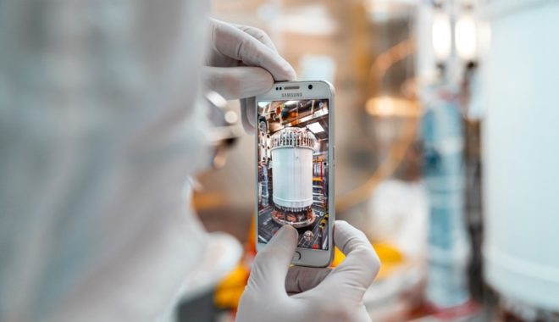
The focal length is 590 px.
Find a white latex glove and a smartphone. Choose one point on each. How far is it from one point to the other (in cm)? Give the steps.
White latex glove: pixel (243, 66), depth ≈ 46.8 cm
Smartphone: pixel (297, 167), depth ≈ 44.0 cm
Difference in the image plane ≈ 9.0 cm
Depth difference = 46.8 - 44.0 = 2.8 cm
Distance = √(difference in the image plane² + depth difference²) = √(9.0² + 2.8²) = 9.4 cm
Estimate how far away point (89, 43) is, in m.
0.280
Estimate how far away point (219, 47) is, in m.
0.473
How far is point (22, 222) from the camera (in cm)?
28.2
